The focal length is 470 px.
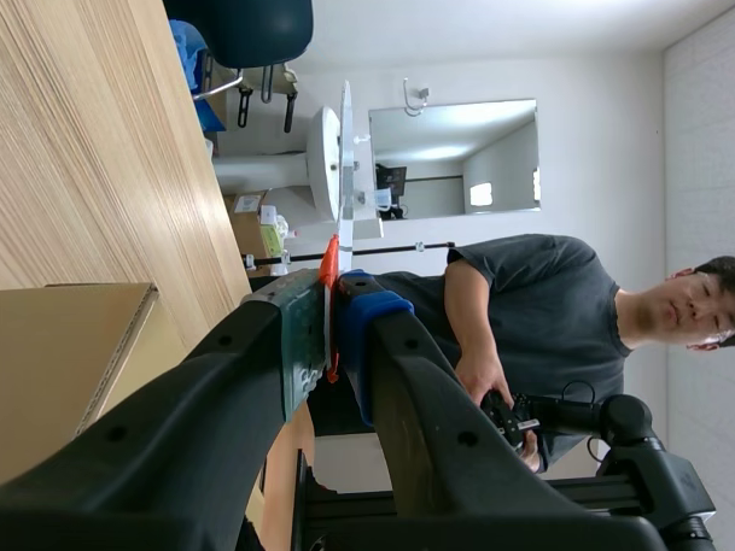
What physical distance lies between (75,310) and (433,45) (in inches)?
90.03

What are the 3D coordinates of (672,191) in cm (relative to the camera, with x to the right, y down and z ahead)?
(151.2, -41.9, 228.2)

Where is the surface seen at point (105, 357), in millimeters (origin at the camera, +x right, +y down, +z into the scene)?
(-74, 23, 134)

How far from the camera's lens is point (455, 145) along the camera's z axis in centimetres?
263.1

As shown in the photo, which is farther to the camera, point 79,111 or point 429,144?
point 429,144

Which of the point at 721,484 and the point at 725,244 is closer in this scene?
the point at 725,244

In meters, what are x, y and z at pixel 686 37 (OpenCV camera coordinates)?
(1.457, -1.088, 2.096)

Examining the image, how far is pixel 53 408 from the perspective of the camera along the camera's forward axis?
12.2cm

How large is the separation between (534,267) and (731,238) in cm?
145.5

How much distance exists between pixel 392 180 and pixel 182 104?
213.0cm

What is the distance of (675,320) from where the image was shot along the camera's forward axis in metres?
1.066

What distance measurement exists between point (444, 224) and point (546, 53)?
94.7 centimetres

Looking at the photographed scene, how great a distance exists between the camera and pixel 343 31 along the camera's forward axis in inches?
79.18

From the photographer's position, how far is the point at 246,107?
7.366 feet

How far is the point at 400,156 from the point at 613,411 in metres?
1.988

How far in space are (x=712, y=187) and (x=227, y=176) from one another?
86.13 inches

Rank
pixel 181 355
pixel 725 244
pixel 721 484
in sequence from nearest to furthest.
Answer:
pixel 181 355 < pixel 725 244 < pixel 721 484

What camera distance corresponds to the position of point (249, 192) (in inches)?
88.59

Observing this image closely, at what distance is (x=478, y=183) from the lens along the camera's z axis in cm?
265.6

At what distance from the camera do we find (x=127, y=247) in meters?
0.337

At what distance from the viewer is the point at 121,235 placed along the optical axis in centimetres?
32.8

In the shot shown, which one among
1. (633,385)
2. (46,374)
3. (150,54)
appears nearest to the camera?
(46,374)
